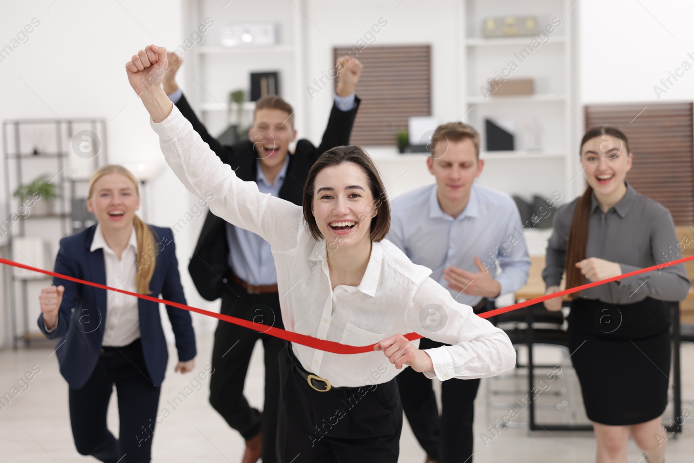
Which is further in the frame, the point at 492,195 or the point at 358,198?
the point at 492,195

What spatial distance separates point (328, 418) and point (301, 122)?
4.40m

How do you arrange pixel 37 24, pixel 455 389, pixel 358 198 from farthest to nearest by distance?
pixel 37 24, pixel 455 389, pixel 358 198

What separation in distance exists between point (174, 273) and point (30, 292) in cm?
379

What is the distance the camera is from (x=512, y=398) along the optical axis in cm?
412

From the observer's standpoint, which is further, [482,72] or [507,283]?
[482,72]

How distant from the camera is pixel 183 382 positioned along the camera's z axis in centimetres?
452

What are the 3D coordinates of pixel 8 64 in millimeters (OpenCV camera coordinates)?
(-2878, -1421, 5355)

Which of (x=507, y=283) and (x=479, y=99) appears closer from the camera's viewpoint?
(x=507, y=283)

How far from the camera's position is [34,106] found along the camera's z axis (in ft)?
18.0

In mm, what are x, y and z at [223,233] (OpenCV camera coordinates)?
(-545, 8, 2771)

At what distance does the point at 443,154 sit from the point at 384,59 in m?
3.52

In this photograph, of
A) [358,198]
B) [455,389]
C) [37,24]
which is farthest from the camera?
[37,24]

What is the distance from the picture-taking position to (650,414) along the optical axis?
246 centimetres

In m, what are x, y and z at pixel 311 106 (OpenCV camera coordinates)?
(-0.34, -1.17, 5.90)

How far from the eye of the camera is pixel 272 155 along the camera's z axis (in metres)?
2.72

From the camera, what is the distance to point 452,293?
8.52 feet

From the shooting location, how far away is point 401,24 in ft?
19.0

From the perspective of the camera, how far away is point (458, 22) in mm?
5691

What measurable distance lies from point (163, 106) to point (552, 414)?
10.3 ft

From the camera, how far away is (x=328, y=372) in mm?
1804

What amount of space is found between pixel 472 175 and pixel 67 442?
2701 millimetres

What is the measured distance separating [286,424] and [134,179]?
1249 mm
